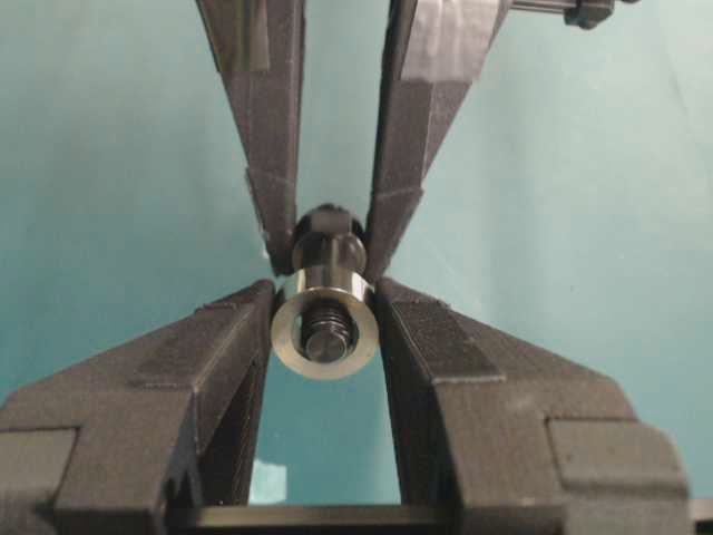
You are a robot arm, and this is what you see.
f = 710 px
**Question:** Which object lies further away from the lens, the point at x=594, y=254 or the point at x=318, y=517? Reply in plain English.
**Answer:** Farther: the point at x=594, y=254

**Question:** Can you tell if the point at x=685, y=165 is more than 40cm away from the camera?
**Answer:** no

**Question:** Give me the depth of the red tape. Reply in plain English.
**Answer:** This image doesn't seem to have a red tape in it.

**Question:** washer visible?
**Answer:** yes

